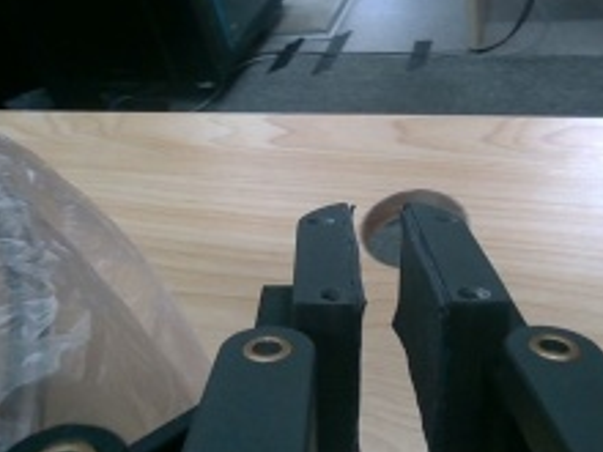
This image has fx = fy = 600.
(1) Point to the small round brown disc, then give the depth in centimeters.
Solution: (379, 231), 28.2 cm
